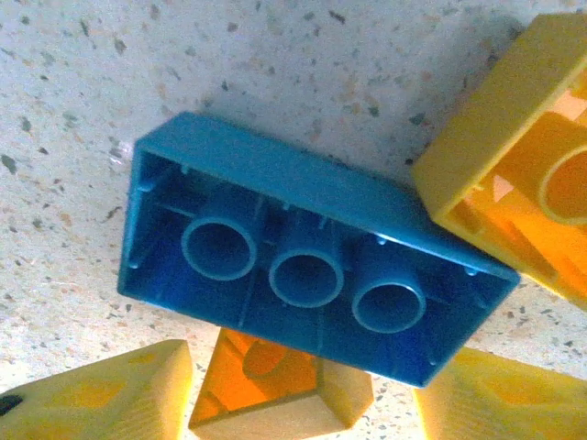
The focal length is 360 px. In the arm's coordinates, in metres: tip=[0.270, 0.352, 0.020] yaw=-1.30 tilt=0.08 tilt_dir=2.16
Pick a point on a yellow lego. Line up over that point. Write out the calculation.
Yellow lego: at (530, 93)
Spot straight below the gripper: (302, 332)
Error right in the image ≈ 0.033 m
Error up in the image ≈ 0.067 m
Image right, in the arm's axes = (cos(yaw), sin(yaw)) = (cos(-1.30), sin(-1.30)) = (0.267, -0.964)
Image up, in the arm's axes = (-sin(yaw), cos(yaw)) = (0.964, 0.267)
Move = error right × image right + error up × image up = 0.033 × (0.267, -0.964) + 0.067 × (0.964, 0.267) = (0.073, -0.014) m
Target = tip + move = (0.270, 0.352) + (0.073, -0.014) = (0.343, 0.338) m
Length of the move = √(0.073² + (-0.014)²) = 0.074 m
Lined up already (within 0.02 m)? 0.074 ≥ 0.02, so no
